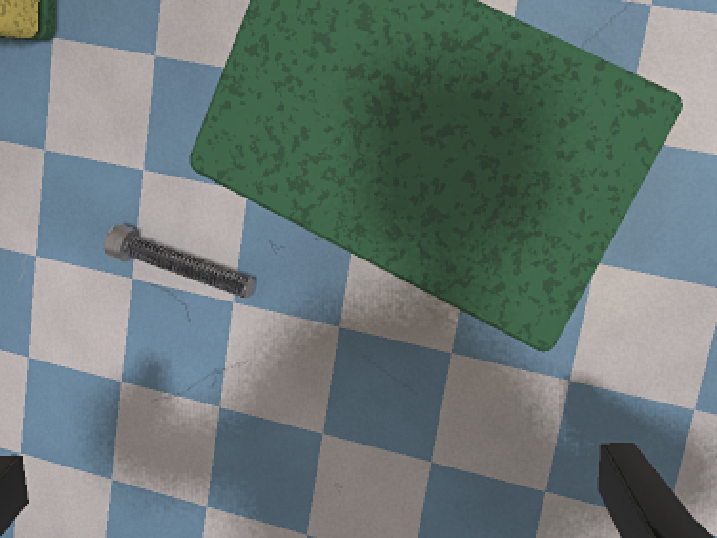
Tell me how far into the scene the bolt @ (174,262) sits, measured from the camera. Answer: 214 millimetres
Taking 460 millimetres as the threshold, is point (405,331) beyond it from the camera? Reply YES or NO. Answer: NO
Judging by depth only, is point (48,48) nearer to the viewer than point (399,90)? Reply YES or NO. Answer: NO
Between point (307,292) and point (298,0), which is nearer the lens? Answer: Point (298,0)
